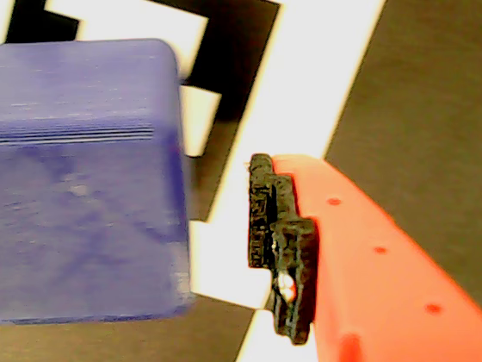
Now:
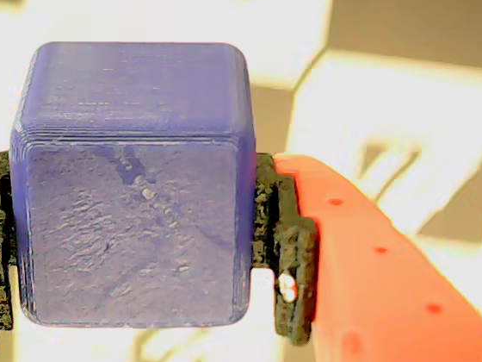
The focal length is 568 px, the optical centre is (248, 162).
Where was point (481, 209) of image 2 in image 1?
out of view
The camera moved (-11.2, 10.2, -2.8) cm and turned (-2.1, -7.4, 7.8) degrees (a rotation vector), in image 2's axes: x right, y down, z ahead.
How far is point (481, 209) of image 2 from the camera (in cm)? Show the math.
Same point in image 1: out of view, so can't triangulate
Depth ≈ 28.1 cm
